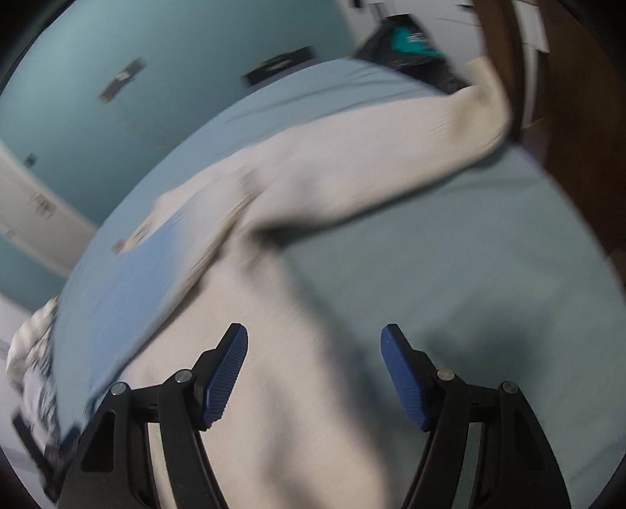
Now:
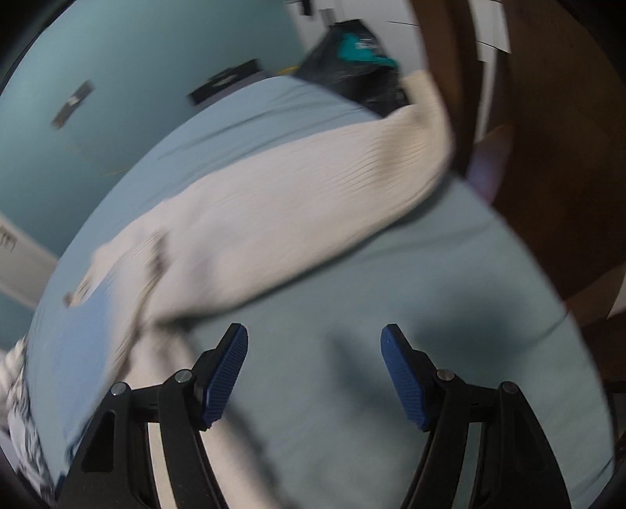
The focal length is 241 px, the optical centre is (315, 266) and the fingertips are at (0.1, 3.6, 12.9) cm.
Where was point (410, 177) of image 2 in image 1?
[478, 135]
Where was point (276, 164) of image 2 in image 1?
[365, 119]
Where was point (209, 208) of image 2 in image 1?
[303, 148]
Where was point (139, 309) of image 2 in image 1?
[223, 230]
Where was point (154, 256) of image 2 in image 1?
[244, 184]
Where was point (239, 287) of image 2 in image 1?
[344, 202]
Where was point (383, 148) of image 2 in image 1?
[455, 114]
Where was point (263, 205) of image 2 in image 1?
[358, 146]
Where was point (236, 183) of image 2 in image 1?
[327, 131]
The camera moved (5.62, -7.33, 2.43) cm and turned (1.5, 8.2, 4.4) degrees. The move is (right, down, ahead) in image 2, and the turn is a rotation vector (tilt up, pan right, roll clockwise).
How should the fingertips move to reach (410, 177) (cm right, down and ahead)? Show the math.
Same point in image 1: (478, 135)
Lens distortion: too large to triangulate
Depth ≈ 19.0 cm
Right of the camera ≈ 8.3 cm
Down from the camera ≈ -7.9 cm
Offset = (right, down, depth) - fingertips = (8.3, -7.9, 19.0) - (0.1, 3.6, 12.9) = (8.2, -11.5, 6.1) cm
Between the fingers? no
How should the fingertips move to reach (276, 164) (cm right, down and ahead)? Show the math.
Same point in image 1: (365, 119)
Lens distortion: too large to triangulate
Depth ≈ 25.9 cm
Right of the camera ≈ -4.5 cm
Down from the camera ≈ -11.9 cm
Offset = (right, down, depth) - fingertips = (-4.5, -11.9, 25.9) - (0.1, 3.6, 12.9) = (-4.6, -15.5, 13.0) cm
Between the fingers? no
